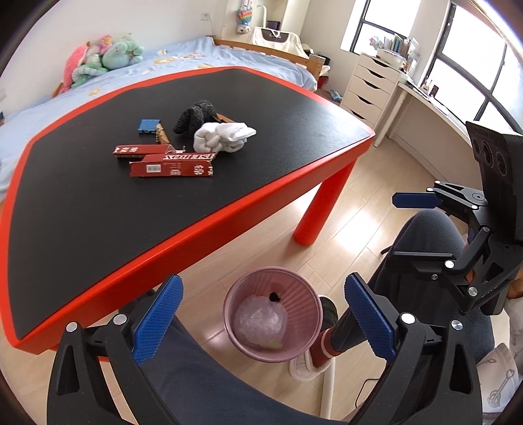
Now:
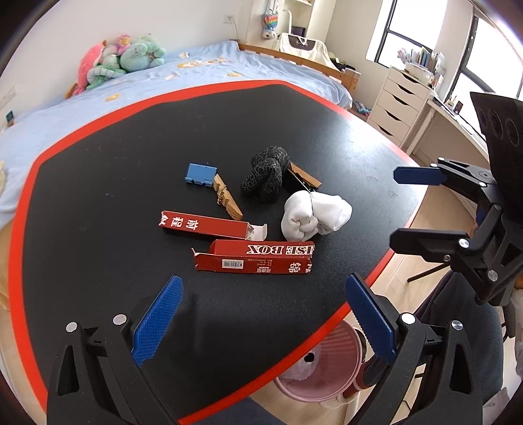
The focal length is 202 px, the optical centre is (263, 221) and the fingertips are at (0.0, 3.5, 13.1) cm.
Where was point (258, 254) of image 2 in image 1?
[170, 159]
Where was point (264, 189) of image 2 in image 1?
[190, 128]
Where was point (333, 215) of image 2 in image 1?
[229, 130]
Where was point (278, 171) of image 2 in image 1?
[197, 112]
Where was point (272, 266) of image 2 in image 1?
[181, 169]
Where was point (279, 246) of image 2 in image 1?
[187, 154]
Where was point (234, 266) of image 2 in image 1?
[155, 170]
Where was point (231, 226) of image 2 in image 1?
[158, 147]
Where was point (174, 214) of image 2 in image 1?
[124, 146]
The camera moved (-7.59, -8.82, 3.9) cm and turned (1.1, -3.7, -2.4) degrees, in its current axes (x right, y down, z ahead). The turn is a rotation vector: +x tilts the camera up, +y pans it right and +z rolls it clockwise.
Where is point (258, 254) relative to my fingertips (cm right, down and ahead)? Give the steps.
Match in image 1: (170, 159)
Lens distortion: too large to triangulate
Depth by eye ≈ 15.2 cm
Right of the camera = (x − centre x) × depth ÷ focal length = (258 − 263) × 15.2 ÷ 202 = -0.4 cm
Down from the camera = (y − centre y) × depth ÷ focal length = (254 − 221) × 15.2 ÷ 202 = 2.5 cm
From the fingertips = (right, down, depth) − fingertips = (-0.4, 2.5, 15.2) − (0.0, 3.5, 13.1) = (-0.4, -1.0, 2.1) cm
Is that point where the fingertips would close? no
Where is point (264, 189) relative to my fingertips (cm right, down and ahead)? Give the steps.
Match in image 1: (190, 128)
Lens distortion: too large to triangulate
Depth by eye ≈ 19.4 cm
Right of the camera = (x − centre x) × depth ÷ focal length = (264 − 263) × 19.4 ÷ 202 = 0.1 cm
Down from the camera = (y − centre y) × depth ÷ focal length = (189 − 221) × 19.4 ÷ 202 = -3.1 cm
From the fingertips = (right, down, depth) − fingertips = (0.1, -3.1, 19.4) − (0.0, 3.5, 13.1) = (0.1, -6.6, 6.3) cm
Is that point where the fingertips would close? no
